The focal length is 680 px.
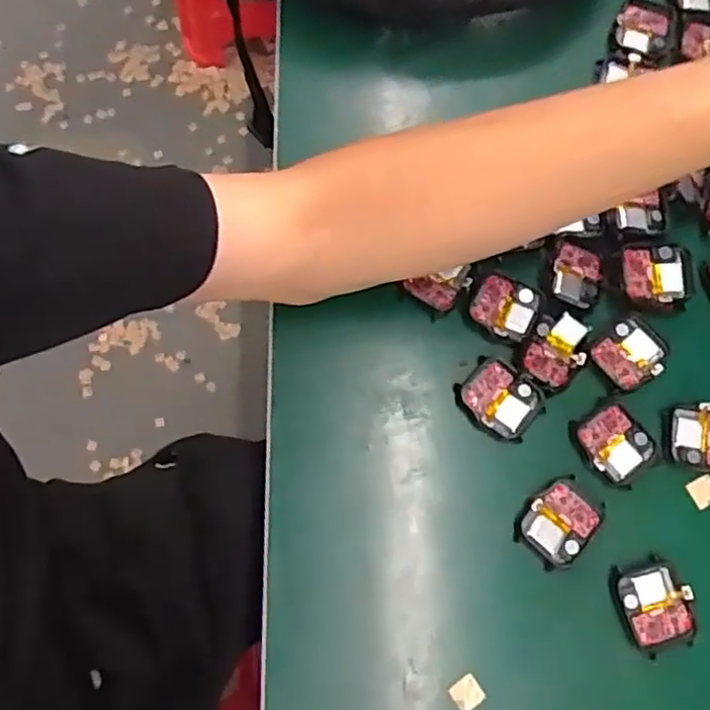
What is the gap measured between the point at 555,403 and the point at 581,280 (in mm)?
77

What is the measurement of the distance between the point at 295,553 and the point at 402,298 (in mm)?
159

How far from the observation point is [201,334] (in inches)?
46.15

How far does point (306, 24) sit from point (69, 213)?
260 mm

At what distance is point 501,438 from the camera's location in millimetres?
395

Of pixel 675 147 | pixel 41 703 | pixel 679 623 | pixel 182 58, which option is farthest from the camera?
pixel 182 58

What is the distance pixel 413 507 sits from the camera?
1.275 ft

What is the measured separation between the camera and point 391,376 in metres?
0.40

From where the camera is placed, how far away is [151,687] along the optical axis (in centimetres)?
50.2

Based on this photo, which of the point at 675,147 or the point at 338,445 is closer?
the point at 675,147

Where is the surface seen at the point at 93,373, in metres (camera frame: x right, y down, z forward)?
(-0.439, 0.031, 1.150)

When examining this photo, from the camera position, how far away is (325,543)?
1.256 ft

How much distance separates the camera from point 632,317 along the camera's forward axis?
1.340ft

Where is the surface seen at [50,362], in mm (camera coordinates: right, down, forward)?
(-508, 13, 1140)

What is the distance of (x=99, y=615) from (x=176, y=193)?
0.34 meters

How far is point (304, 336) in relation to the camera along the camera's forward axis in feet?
1.31

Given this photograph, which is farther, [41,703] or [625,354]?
[41,703]

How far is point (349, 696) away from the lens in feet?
1.19

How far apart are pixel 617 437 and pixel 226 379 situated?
0.85 metres

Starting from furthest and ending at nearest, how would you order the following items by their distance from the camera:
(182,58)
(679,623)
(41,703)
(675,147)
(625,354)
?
(182,58)
(41,703)
(625,354)
(679,623)
(675,147)

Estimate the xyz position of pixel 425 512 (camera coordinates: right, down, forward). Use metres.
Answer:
(0.040, 0.089, 0.390)

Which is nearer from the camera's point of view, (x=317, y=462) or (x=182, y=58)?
(x=317, y=462)

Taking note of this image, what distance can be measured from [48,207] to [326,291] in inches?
5.96
